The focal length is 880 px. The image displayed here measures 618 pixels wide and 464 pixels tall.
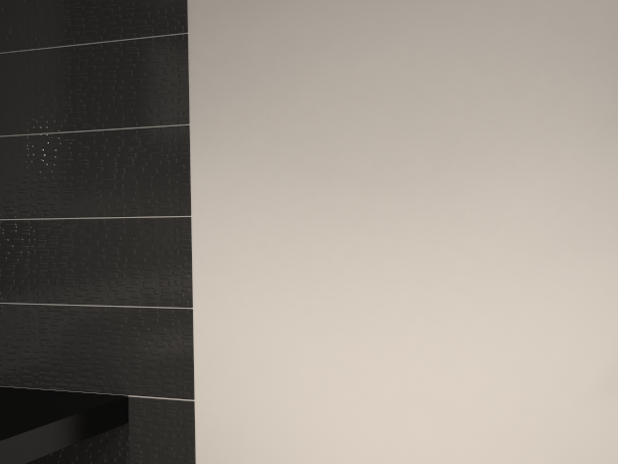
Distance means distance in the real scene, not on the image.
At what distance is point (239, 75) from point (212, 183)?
0.34 m

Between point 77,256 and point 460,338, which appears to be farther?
point 77,256

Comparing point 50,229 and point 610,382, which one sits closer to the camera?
point 610,382

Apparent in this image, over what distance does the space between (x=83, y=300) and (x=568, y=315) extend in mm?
1508

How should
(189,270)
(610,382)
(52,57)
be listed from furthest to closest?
1. (52,57)
2. (189,270)
3. (610,382)

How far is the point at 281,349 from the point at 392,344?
13.4 inches

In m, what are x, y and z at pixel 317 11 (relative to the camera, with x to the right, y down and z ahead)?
(0.03, -0.63, 2.52)

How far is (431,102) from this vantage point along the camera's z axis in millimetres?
2396

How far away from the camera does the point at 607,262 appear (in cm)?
224

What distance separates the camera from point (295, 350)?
2.57 metres

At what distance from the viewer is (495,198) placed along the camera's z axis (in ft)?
7.68

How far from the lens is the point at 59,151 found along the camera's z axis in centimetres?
287

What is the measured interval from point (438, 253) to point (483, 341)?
0.26 m

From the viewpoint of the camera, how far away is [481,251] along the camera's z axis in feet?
7.73

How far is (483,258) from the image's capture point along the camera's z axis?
236cm

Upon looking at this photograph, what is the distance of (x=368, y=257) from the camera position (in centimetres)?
248

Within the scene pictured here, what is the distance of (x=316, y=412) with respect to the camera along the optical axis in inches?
101

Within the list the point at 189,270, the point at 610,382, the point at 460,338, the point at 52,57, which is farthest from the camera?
the point at 52,57

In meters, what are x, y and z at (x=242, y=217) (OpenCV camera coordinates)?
(-0.20, -0.04, 2.63)

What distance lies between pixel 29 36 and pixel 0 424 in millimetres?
1264

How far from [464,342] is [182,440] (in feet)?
3.08

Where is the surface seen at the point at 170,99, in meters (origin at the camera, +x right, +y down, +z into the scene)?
(-0.43, -0.41, 2.71)

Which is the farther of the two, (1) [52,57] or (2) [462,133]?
(1) [52,57]
